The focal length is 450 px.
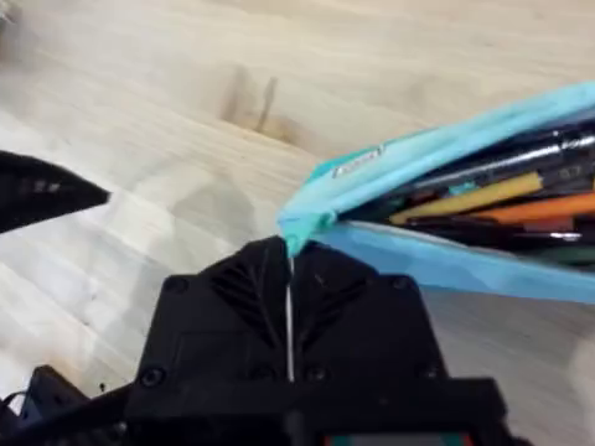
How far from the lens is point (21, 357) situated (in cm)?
47.3

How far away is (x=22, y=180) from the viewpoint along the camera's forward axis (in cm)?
21.4

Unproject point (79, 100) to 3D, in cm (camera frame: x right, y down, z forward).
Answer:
(-22.1, -12.4, 45.3)

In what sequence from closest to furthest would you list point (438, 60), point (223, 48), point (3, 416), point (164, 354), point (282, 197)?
point (164, 354) < point (438, 60) < point (282, 197) < point (223, 48) < point (3, 416)

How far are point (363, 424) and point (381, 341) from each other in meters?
0.030

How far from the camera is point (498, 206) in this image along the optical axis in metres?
0.254

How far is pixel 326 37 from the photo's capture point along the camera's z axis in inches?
13.40

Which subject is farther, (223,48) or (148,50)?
(148,50)

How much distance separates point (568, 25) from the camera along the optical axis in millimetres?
274

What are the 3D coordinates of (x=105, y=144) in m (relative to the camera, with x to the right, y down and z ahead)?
(-0.186, -0.077, 0.435)

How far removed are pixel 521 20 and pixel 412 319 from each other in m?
0.244

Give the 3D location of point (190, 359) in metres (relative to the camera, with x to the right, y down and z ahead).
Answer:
(-0.028, 0.035, 0.117)

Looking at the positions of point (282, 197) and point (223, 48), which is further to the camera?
point (223, 48)

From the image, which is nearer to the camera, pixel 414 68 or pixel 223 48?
pixel 414 68

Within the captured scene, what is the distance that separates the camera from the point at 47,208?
0.735 feet

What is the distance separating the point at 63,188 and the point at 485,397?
0.686 feet

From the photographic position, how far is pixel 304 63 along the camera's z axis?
0.348 m

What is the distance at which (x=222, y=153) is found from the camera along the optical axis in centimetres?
37.6

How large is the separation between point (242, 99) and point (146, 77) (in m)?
0.110

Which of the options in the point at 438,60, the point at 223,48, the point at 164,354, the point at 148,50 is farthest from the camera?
the point at 148,50

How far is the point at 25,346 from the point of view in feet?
1.544

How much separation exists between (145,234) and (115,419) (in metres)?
0.217

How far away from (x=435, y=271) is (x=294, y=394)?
0.509 ft
